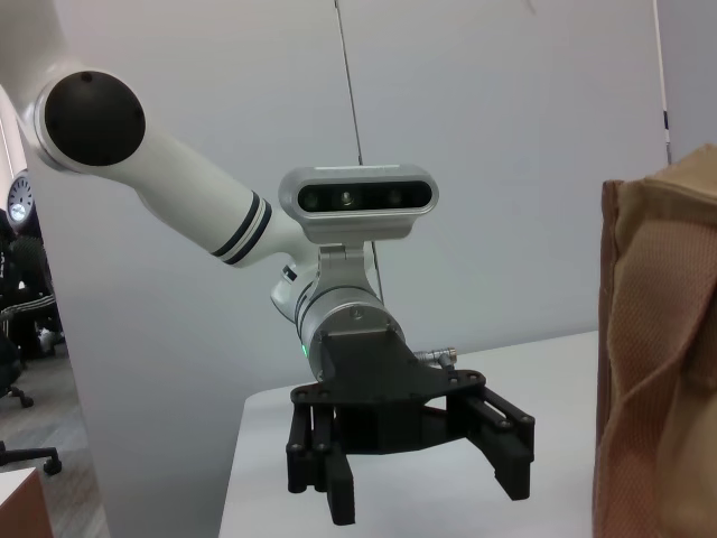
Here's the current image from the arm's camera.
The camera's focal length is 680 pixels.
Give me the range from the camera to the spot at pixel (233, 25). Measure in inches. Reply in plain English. Somewhere near 32.4 inches.
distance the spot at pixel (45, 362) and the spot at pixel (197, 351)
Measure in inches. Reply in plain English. Best guess: 160.3 inches.
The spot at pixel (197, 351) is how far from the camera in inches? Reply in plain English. Roughly 33.8 inches.
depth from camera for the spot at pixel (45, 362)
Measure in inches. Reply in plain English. The spot at pixel (45, 362) sits about 174.8 inches away.
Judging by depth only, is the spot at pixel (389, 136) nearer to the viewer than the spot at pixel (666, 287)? no
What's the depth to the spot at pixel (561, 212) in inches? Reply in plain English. It's about 36.0 inches away.
